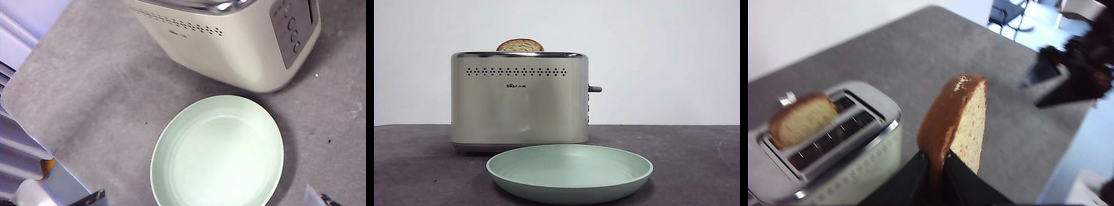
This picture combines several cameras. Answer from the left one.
### How much more forward travel do the fingers need to be level with the plate at column 217, row 162 (inches)? Answer in JSON.
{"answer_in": 10}

